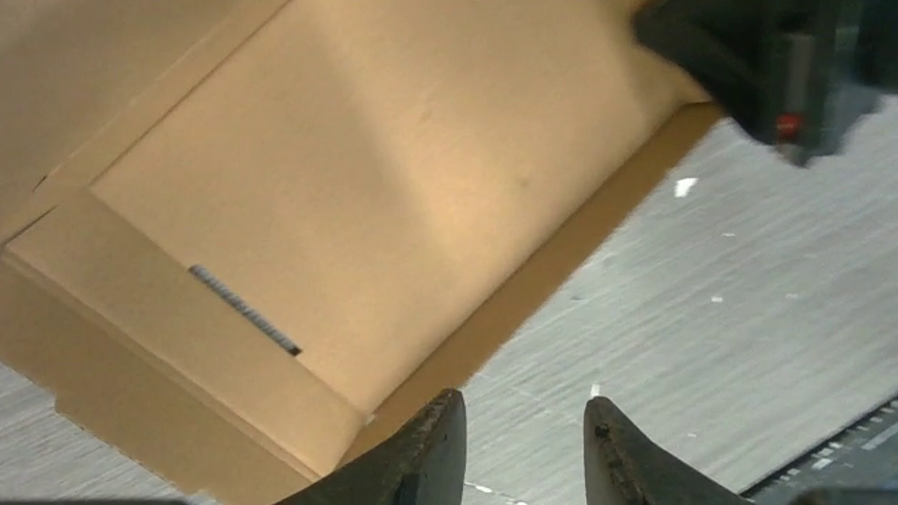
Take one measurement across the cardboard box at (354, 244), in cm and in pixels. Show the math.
Real size ≈ 14.2 cm
Edge pixels: (222, 62), (455, 384)
Size in pixels = √((455 − 222)² + (384 − 62)²) = 397 px
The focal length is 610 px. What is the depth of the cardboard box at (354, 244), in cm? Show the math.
Distance = focal length × real size / size in pixels = 610 × 14.2 / 397 = 21.8 cm
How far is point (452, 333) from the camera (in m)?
0.264
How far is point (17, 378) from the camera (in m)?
0.210
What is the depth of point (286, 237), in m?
0.227
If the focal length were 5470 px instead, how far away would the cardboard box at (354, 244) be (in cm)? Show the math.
Distance = focal length × real size / size in pixels = 5470 × 14.2 / 397 = 195.7 cm
